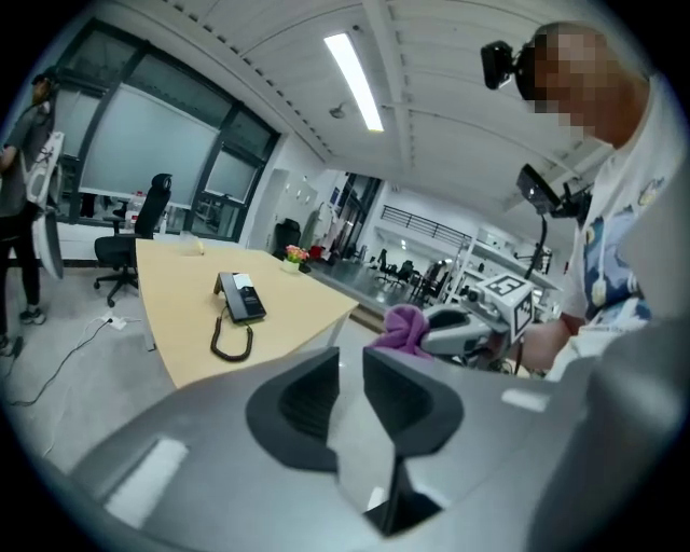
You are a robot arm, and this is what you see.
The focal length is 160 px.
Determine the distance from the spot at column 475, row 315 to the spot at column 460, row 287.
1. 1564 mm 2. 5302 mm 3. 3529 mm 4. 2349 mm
4
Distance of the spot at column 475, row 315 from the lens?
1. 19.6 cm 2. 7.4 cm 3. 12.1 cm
1
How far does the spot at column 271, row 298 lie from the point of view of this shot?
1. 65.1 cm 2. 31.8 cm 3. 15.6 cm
1
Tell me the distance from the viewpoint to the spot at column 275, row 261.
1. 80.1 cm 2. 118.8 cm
2
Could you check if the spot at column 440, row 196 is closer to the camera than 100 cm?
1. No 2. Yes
1
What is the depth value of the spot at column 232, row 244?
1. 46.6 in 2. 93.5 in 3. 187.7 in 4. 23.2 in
2
